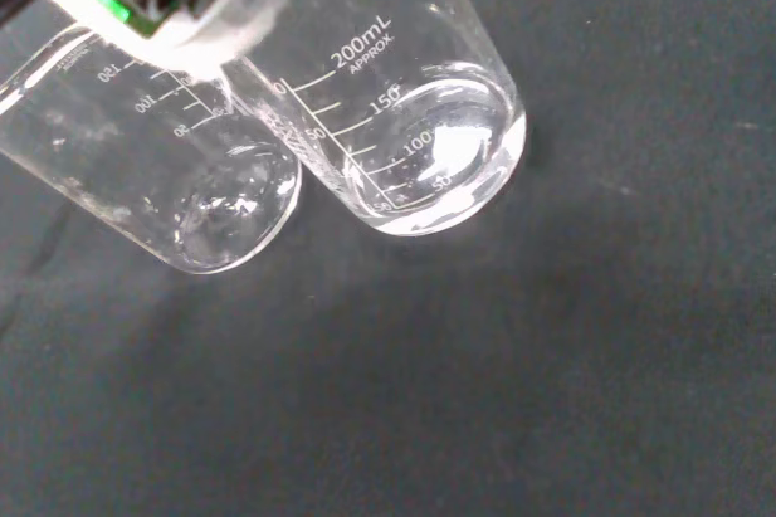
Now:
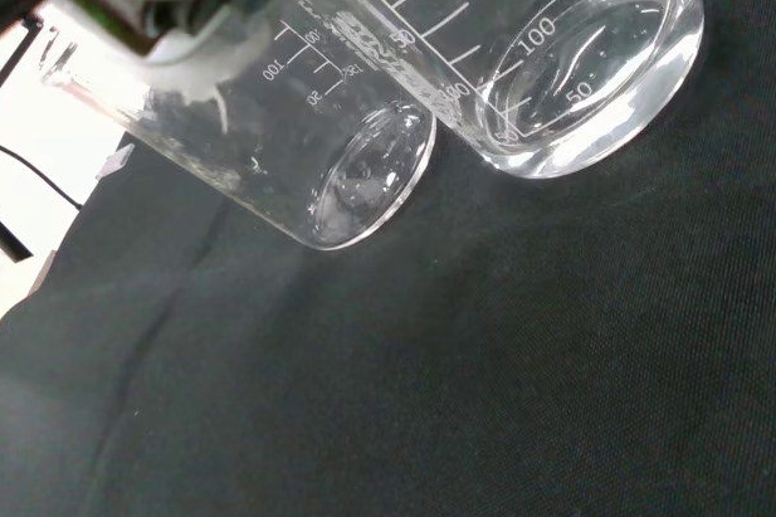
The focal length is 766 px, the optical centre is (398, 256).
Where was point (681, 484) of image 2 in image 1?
[514, 479]
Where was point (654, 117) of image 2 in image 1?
[489, 200]
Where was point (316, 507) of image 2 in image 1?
[209, 505]
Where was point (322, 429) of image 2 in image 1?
[209, 438]
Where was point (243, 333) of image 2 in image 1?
[108, 347]
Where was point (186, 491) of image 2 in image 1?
[61, 495]
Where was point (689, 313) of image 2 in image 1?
[518, 357]
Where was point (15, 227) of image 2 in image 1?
out of view
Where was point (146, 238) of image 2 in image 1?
out of view
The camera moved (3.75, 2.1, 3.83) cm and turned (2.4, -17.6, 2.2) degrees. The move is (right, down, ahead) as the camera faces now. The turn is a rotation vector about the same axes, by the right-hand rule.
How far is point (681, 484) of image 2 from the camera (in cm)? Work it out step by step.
Match in image 1: (514, 479)
Lens distortion: small
With the camera's turn undone = (514, 479) rotated by (-2.4, 17.6, -2.2) degrees = (789, 530)
Parallax in x = 789 - 681 = 108 px
Pixels from centre = 789 - 398 = 391 px
Depth = (focal length * move right - pixels from centre * move ahead) / parallax = (766 * 3.75 - 391 * 3.83) / 108 = (2872.5 - 1497.53) / 108 = 1374.97 / 108 = 12.7 cm
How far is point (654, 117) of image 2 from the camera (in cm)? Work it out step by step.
Match in image 1: (489, 200)
Lens distortion: small
With the camera's turn undone = (489, 200) rotated by (-2.4, 17.6, -2.2) degrees = (743, 220)
Parallax in y = 220 - 117 = 103 px
Pixels from centre = 220 - 256 = -36 px
Depth = (focal length * move down - pixels from centre * move ahead) / parallax = (766 * 2.1 - (-36) * 3.83) / 103 = (1608.6 - (-137.88)) / 103 = 1746.48 / 103 = 17.0 cm
